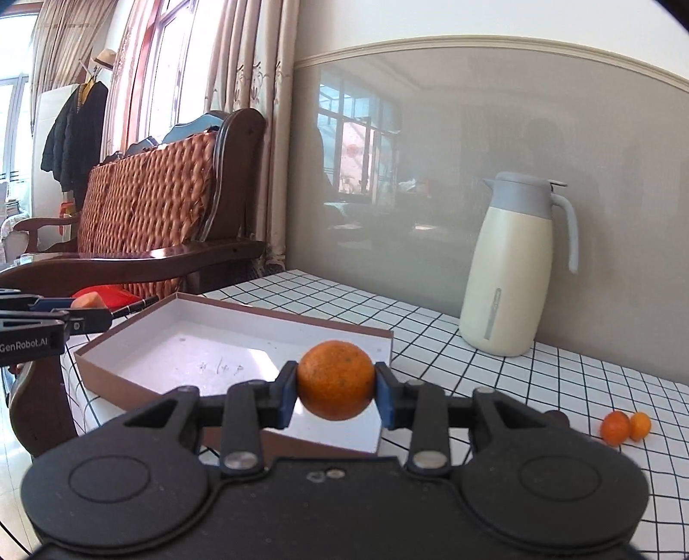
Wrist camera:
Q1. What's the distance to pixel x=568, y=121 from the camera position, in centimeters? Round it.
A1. 39

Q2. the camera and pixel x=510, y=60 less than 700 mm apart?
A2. yes

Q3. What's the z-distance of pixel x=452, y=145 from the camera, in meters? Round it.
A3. 0.54

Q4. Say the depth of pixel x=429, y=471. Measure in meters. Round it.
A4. 0.05

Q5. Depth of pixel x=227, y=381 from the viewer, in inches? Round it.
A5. 13

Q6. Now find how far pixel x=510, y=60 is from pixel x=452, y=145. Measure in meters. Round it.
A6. 0.23

